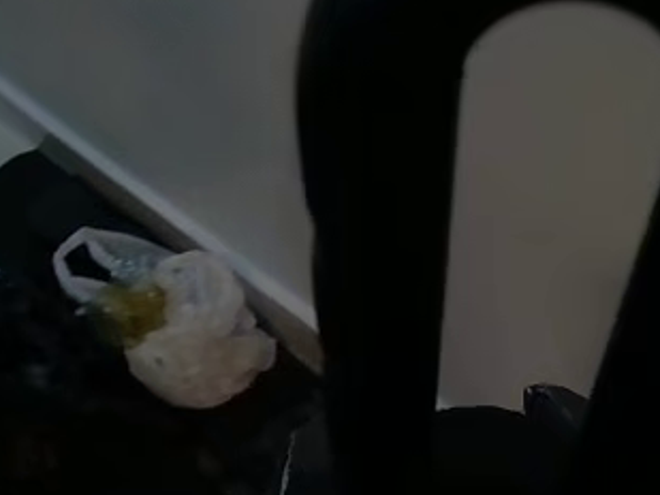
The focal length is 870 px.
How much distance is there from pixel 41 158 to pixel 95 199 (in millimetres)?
129

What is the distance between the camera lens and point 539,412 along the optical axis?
87 mm

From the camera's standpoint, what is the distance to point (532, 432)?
8.1 cm

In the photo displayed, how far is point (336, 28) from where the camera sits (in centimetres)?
4.9

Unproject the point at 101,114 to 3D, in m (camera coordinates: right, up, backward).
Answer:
(-0.216, 0.125, -0.830)

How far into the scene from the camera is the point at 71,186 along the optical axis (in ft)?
3.26

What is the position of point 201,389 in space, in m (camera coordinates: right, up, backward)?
(-0.115, -0.127, -0.771)

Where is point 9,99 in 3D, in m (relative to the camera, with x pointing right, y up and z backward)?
(-0.366, 0.168, -1.006)

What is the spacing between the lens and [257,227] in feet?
2.37

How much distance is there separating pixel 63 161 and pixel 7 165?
9.3 cm

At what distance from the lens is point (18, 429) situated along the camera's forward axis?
730mm

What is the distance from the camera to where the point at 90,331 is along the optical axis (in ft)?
2.50

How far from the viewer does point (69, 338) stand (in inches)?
29.27

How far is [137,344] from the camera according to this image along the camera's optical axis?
75.8cm
